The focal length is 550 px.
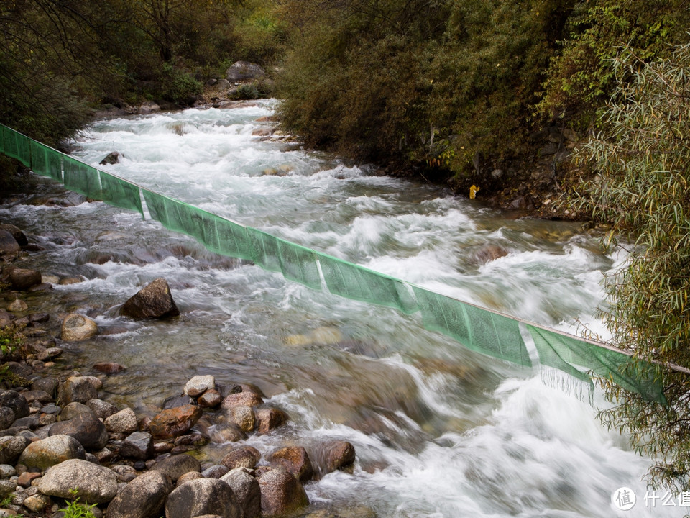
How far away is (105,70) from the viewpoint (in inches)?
460

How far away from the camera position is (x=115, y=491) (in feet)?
15.1

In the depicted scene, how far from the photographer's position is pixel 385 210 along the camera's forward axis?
574 inches

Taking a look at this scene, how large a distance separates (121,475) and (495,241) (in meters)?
9.30

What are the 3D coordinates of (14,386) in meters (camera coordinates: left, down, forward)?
(3.70, 1.42, 6.19)

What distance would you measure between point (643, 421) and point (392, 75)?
12.6 metres

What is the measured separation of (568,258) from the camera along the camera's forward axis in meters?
11.3

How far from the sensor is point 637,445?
4935 millimetres

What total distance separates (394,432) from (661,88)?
4.34 m

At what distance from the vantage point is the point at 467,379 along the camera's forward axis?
25.0 ft

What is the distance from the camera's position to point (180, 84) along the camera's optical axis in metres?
30.8

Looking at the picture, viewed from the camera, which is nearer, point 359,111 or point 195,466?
point 195,466

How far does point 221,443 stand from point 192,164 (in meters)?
14.6

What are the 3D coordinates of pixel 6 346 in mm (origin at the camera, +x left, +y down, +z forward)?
(3996, 1032, 6547)

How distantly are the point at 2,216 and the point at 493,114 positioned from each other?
1175 cm

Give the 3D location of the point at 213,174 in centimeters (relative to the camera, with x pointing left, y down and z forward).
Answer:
(421, -270, 1766)

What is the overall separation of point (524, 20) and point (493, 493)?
10894mm

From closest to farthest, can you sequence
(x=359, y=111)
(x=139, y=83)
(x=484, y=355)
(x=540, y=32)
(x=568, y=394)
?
(x=568, y=394), (x=484, y=355), (x=540, y=32), (x=359, y=111), (x=139, y=83)

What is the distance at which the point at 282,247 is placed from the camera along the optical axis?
745 centimetres

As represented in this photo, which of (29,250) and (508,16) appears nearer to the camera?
(29,250)

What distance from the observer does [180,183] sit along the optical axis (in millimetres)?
16441

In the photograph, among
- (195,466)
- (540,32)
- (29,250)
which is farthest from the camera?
(540,32)

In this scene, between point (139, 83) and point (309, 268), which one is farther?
point (139, 83)
